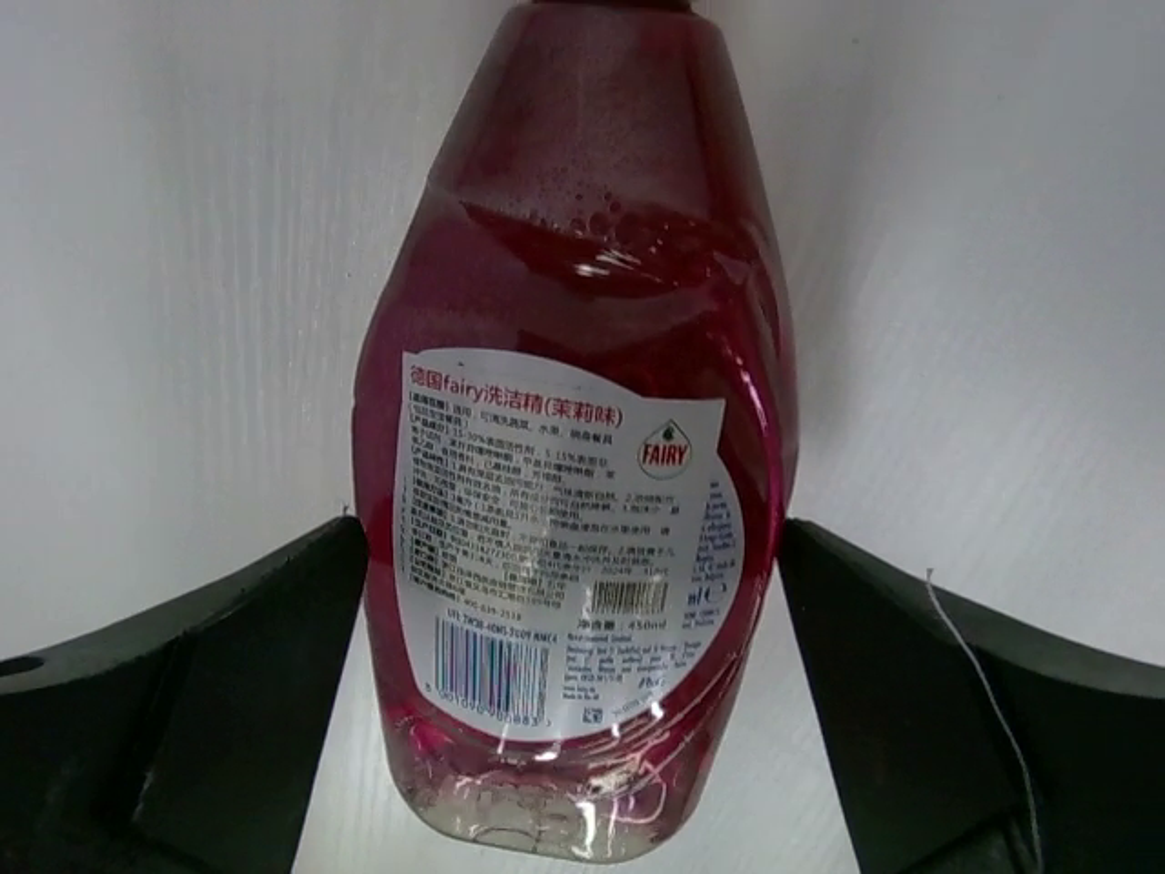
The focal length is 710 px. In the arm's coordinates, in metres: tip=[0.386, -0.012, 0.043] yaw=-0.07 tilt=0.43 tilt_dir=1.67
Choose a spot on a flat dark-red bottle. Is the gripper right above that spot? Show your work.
Flat dark-red bottle: at (574, 494)
Spot straight below the gripper: (576, 535)
Offset right in the picture ≈ 0.001 m
Offset up in the picture ≈ 0.019 m
Picture right, in the arm's axes = (cos(yaw), sin(yaw)) = (cos(-0.07), sin(-0.07)) = (0.998, -0.070)
Picture up, in the arm's axes = (-sin(yaw), cos(yaw)) = (0.070, 0.998)
Move = offset right * picture right + offset up * picture up = 0.001 * (0.998, -0.070) + 0.019 * (0.070, 0.998) = (0.002, 0.019) m
Goal = tip + move = (0.386, -0.012) + (0.002, 0.019) = (0.388, 0.007) m
Length of the move = sqrt(0.002^2 + 0.019^2) = 0.019 m
Lined up (within 0.02 m)? 0.019 < 0.02, so yes
